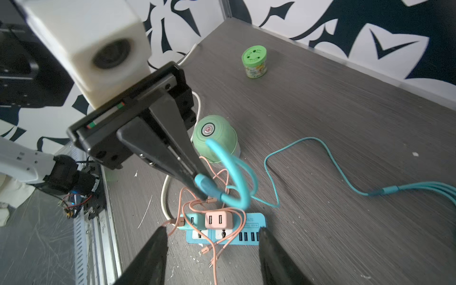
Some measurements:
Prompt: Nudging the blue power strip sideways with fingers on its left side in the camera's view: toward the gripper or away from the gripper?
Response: away from the gripper

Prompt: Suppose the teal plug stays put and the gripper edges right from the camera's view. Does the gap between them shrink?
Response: no

